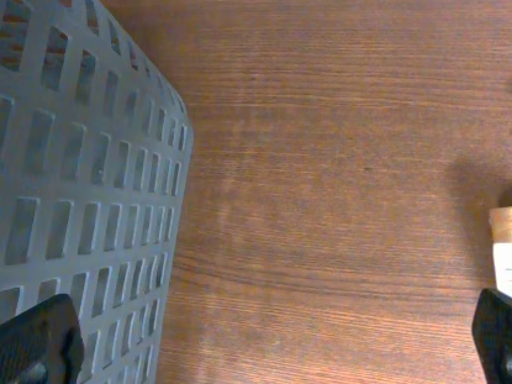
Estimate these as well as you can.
tool tip to the grey basket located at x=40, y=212: 12.9 cm
